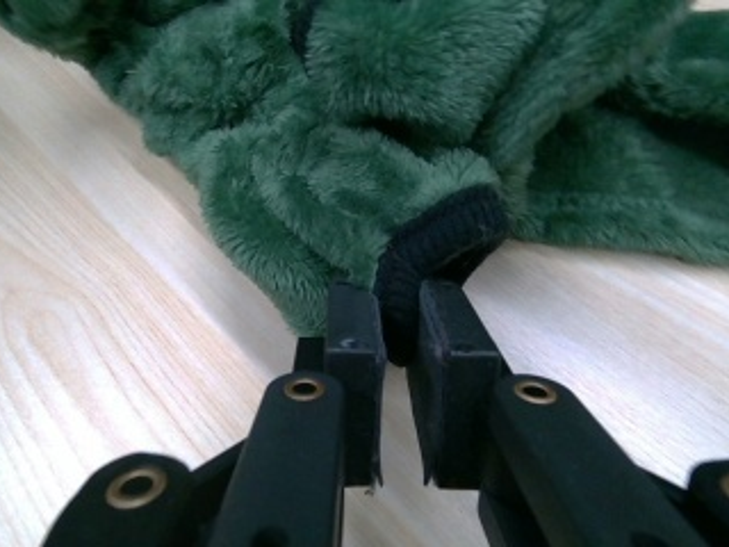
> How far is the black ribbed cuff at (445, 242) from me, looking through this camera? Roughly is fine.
Depth: 0.09 metres.
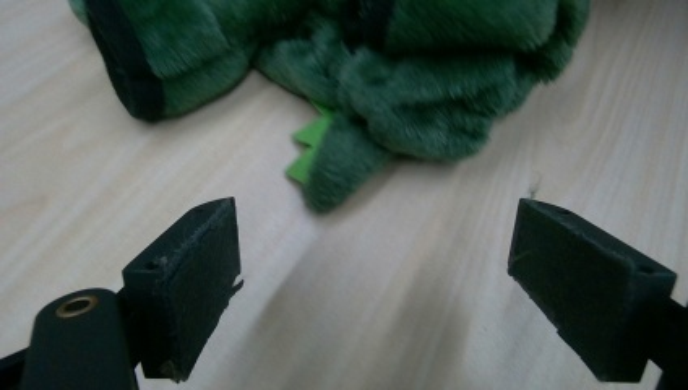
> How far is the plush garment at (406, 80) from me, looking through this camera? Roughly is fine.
Depth: 0.12 metres.
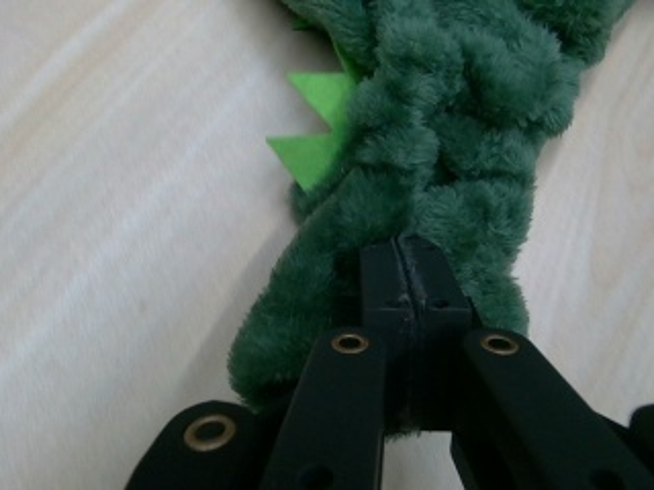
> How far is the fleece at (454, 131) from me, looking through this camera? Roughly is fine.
Depth: 0.10 metres.
